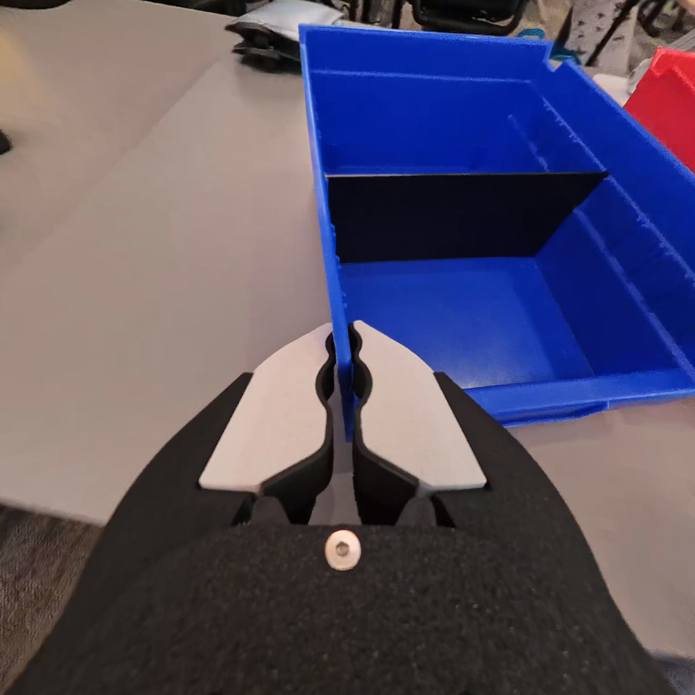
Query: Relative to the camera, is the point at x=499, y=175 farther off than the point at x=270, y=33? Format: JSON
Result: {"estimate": false}
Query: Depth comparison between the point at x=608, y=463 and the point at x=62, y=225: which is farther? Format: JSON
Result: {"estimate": "point at x=62, y=225"}
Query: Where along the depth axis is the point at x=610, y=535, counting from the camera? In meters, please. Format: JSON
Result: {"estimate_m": 0.169}
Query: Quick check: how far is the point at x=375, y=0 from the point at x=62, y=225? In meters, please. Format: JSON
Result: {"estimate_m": 2.753}
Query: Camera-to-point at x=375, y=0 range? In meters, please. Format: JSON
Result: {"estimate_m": 1.899}
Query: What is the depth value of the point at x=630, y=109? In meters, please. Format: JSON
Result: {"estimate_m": 0.280}
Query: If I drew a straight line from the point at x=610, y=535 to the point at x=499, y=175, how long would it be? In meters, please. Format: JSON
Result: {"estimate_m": 0.229}
